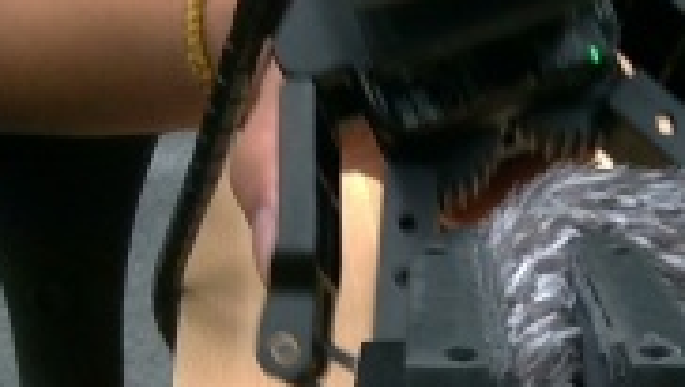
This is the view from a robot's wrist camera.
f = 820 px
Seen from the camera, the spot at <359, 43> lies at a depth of 15.1 cm.
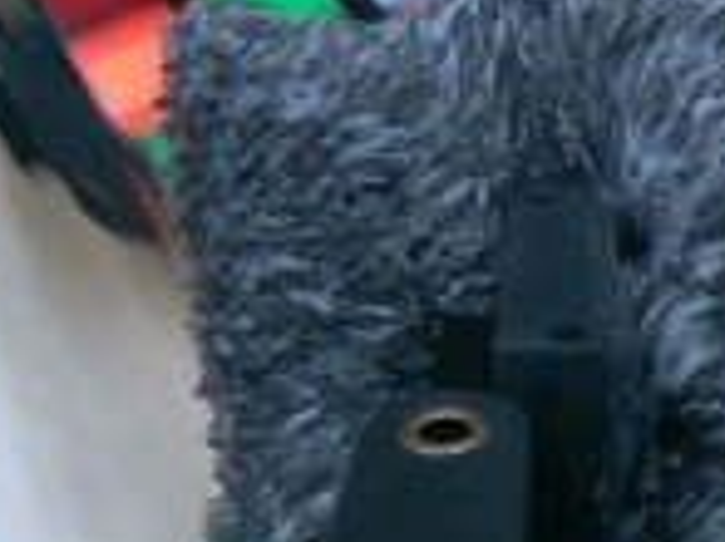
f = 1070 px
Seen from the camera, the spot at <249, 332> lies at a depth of 10.0 cm.
